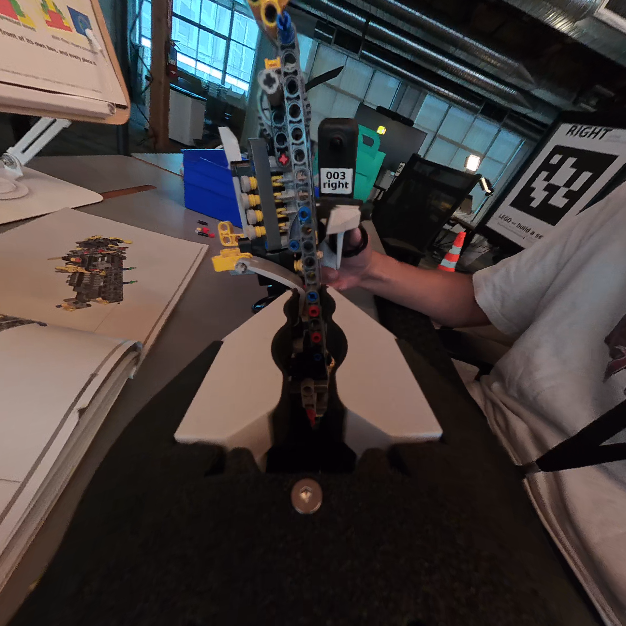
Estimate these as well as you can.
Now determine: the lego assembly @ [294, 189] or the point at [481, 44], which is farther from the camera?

the point at [481, 44]

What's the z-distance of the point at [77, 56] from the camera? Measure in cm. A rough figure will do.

approx. 33cm

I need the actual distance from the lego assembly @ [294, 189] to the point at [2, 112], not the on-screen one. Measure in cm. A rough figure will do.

approx. 411cm

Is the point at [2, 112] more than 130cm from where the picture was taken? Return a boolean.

true

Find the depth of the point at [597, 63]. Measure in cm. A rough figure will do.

approx. 359cm

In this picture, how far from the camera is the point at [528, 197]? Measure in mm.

approx. 680mm

